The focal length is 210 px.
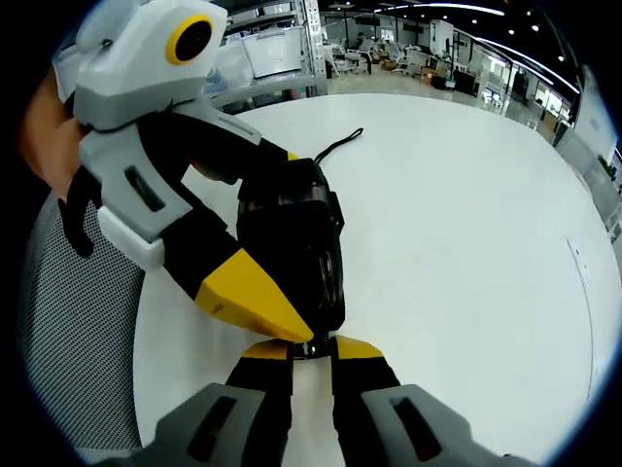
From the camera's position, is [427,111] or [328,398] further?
[427,111]

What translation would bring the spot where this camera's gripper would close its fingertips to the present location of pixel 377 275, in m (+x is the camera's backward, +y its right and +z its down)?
(-0.019, 0.043, -0.036)

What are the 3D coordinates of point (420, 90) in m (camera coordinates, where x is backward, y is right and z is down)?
(-2.447, 1.822, -2.563)

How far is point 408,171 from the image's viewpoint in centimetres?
20.4

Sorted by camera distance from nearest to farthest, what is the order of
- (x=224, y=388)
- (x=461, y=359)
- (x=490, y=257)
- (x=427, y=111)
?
(x=224, y=388)
(x=461, y=359)
(x=490, y=257)
(x=427, y=111)

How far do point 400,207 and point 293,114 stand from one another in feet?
0.893

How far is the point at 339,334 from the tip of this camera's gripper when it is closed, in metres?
0.013

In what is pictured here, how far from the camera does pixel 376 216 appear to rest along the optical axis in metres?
0.175

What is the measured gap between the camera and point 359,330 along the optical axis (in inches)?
4.94

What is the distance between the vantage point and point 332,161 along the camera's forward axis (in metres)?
0.223

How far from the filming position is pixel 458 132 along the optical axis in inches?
10.20

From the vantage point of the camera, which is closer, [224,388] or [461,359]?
[224,388]

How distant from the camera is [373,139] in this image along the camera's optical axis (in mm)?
246

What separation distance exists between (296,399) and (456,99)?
4.322m

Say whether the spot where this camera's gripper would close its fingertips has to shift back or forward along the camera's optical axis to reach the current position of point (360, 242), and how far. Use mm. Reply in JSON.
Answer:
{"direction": "forward", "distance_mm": 37}

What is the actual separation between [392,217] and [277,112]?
314 mm

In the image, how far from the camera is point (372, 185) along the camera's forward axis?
0.644 feet

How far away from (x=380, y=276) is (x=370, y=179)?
0.107 metres

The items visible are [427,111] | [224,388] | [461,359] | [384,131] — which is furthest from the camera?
[427,111]

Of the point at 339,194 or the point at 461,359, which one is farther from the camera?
the point at 339,194

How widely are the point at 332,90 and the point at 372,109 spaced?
9.251 ft

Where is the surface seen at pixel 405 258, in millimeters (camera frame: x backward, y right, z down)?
(-150, 72, 13)

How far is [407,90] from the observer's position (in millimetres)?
2393

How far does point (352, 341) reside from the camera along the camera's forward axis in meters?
0.095

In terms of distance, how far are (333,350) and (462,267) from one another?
12.8 cm

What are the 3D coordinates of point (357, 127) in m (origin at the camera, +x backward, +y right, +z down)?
(-0.268, 0.065, -0.168)

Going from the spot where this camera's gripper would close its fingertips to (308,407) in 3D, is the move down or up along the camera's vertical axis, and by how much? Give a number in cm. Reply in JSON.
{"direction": "down", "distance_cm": 4.4}
